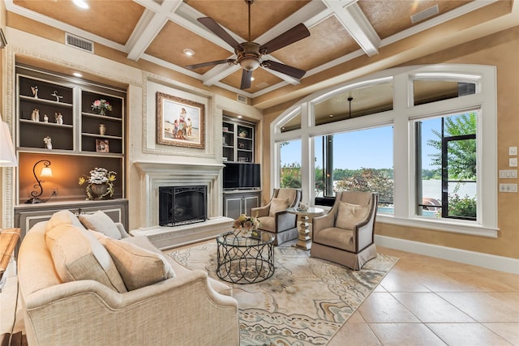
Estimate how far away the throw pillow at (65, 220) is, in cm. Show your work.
Endpoints: (45, 231), (83, 227)
True size ~ 30.2 cm
Apparent size = sqrt((83 - 45)**2 + (231 - 227)**2) = 38 px
Focal length ~ 230 px
Distance from the camera = focal length * true size / apparent size = 230 * 30.2 / 38 = 182.8 cm
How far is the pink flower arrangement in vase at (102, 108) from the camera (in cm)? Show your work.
Endpoints: (90, 106), (112, 106)
True size ~ 37.4 cm
Apparent size = 112 - 90 = 22 px
Distance from the camera = focal length * true size / apparent size = 230 * 37.4 / 22 = 391.0 cm
